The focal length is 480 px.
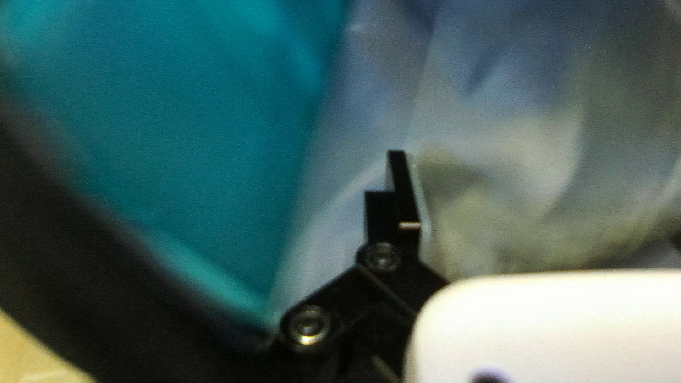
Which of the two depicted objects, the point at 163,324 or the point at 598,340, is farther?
the point at 163,324

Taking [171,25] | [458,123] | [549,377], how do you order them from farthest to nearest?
[458,123], [171,25], [549,377]

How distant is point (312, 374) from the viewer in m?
0.092

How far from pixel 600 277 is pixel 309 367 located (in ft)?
0.176

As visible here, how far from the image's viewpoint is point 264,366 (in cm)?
9.2

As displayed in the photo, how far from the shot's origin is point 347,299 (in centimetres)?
10.2

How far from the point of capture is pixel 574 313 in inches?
2.87

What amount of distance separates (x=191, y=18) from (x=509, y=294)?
5.63 inches

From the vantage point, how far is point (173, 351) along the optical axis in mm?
127

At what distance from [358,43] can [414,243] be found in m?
0.137

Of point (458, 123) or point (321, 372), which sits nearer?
point (321, 372)

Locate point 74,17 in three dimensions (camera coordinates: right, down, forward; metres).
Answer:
(-0.076, -0.050, 0.139)

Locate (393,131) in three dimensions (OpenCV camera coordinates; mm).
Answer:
(23, -27, 211)

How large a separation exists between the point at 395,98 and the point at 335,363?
143 millimetres

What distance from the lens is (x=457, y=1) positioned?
0.728 feet

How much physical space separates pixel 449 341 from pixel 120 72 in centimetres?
13.1

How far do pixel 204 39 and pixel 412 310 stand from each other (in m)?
0.127

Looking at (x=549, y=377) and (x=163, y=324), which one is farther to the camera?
(x=163, y=324)

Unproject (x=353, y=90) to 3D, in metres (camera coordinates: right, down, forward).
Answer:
(0.006, -0.045, 0.215)

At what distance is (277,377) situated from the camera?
90 mm

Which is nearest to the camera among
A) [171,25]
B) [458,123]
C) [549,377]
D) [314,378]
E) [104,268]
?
[549,377]

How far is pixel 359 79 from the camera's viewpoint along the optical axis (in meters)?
0.216

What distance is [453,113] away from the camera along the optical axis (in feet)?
0.691
